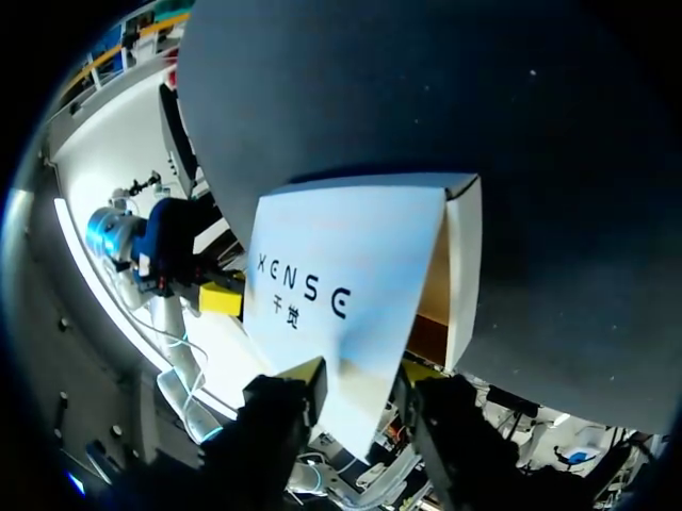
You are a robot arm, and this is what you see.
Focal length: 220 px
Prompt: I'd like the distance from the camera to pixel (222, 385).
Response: The camera is 260.2 centimetres from pixel (222, 385).

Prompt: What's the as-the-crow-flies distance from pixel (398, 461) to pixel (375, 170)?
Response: Straight line: 103.3 centimetres.

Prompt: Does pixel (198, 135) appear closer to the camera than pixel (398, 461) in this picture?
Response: Yes.

